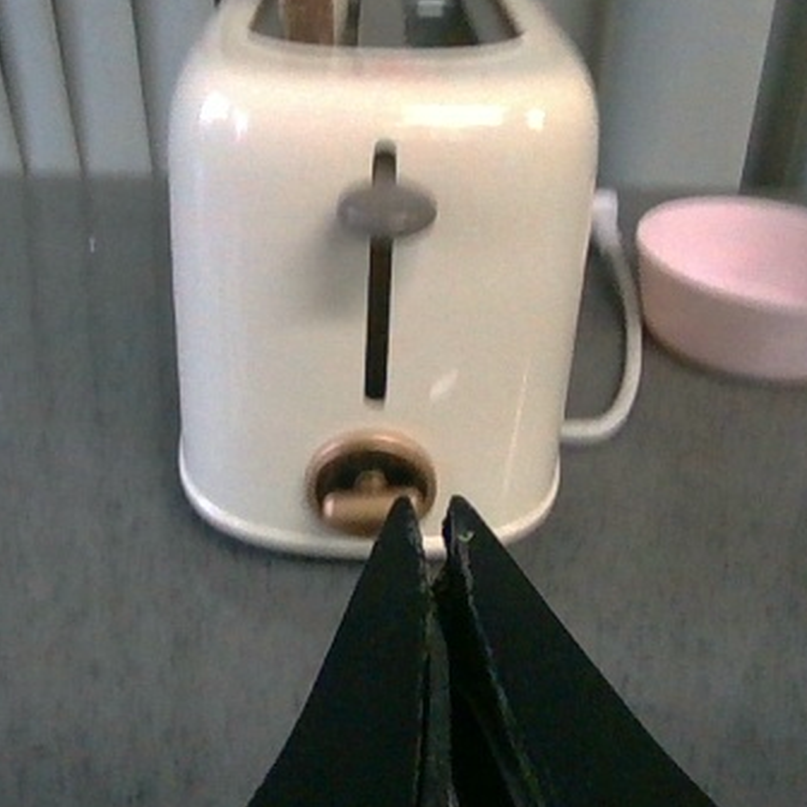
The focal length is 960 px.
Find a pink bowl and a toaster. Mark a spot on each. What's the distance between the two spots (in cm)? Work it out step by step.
Pink bowl: at (796, 282), depth ≈ 47.4 cm
Toaster: at (380, 193), depth ≈ 22.9 cm
Offset in the image plane ≈ 22.2 cm
Depth offset = 47.4 − 22.9 = 24.5 cm
Total distance = √(offset in the image plane² + depth offset²) = √(22.2² + 24.5²) = 33.1 cm
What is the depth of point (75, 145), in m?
0.625
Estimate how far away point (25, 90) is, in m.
0.599
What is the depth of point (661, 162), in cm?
62.0
